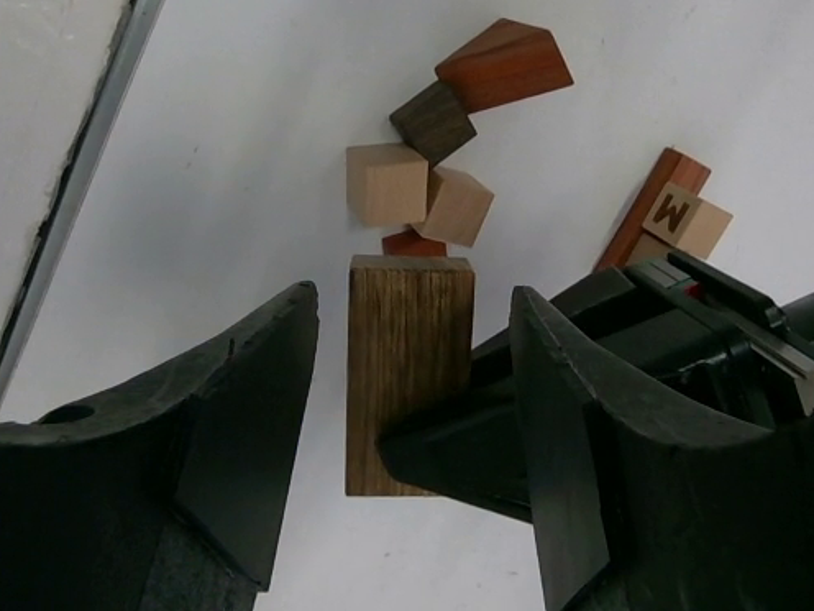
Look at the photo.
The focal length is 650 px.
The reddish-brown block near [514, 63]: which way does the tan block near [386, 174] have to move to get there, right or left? Right.
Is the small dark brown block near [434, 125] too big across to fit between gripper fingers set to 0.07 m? Nope.
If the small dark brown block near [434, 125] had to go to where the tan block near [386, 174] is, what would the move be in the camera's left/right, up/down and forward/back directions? Left 0.021 m, down 0.024 m, back 0.017 m.
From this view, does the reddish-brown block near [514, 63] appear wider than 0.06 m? Nope.
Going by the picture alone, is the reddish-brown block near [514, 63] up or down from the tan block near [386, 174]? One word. Up.
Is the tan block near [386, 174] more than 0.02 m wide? Yep.
